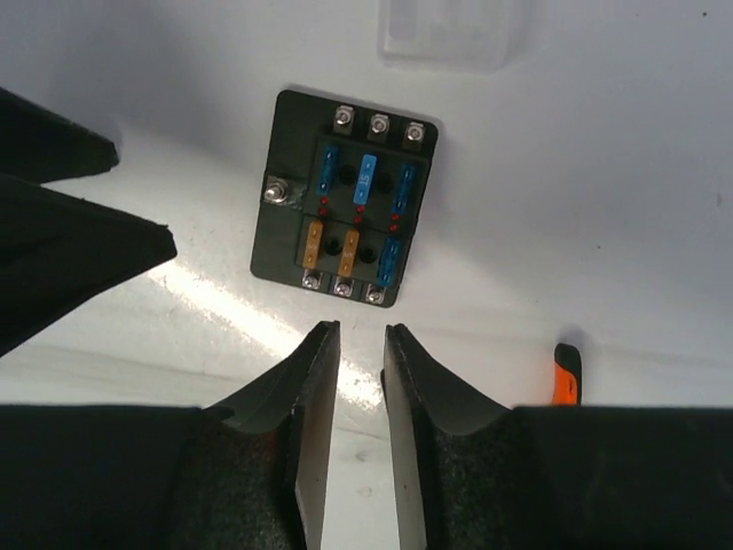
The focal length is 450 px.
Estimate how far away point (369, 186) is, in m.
0.189
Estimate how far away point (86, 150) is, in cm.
19.3
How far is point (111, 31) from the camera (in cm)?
19.4
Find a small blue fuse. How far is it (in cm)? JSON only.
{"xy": [391, 254], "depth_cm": 20.0}
